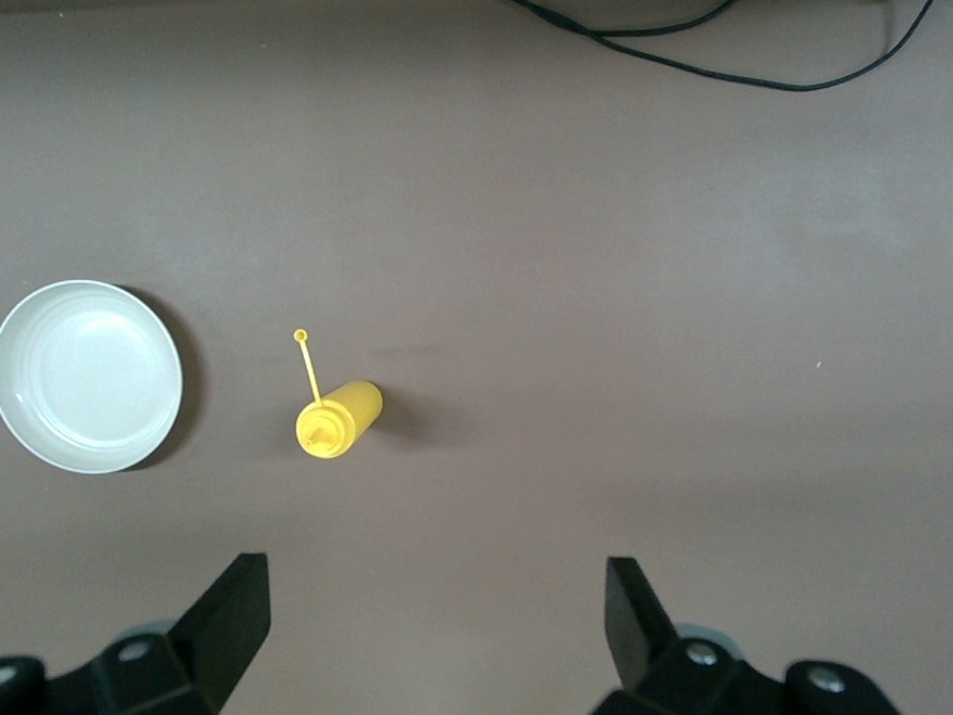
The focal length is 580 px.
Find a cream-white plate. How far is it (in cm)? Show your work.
Position in the image: (91, 368)
Edge pixels: (91, 282), (91, 472)
Size in the image = 472 - 282 = 190 px
Physical size ≈ 19.8 cm
Distance from the camera = focal length × physical size / size in the image = 580 × 19.8 / 190 = 60.4 cm
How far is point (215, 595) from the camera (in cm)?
12.6
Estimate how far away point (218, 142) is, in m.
0.58
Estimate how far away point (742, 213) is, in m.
0.57
